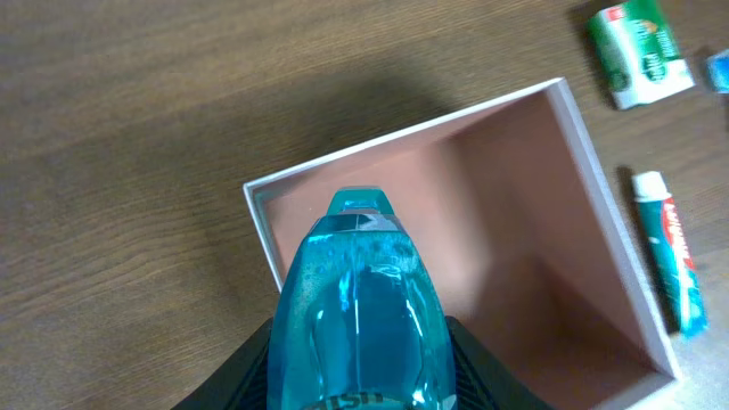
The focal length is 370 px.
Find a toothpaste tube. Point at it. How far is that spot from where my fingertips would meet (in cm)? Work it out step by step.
Where the fingertips would meet: pixel (361, 336), depth: about 9.5 cm
Toothpaste tube: pixel (656, 206), depth: about 30.6 cm
Forward = object depth - fingertip depth = 30.6 - 9.5 = 21.1 cm
Right of the fingertips: about 24.5 cm
Down from the fingertips: about -3.3 cm
Total distance = sqrt(forward^2 + right^2 + down^2) = sqrt(21.1^2 + 24.5^2 + (-3.3)^2) = 32.5 cm
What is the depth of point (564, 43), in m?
0.331
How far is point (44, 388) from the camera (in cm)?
24.4
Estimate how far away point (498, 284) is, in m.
0.298
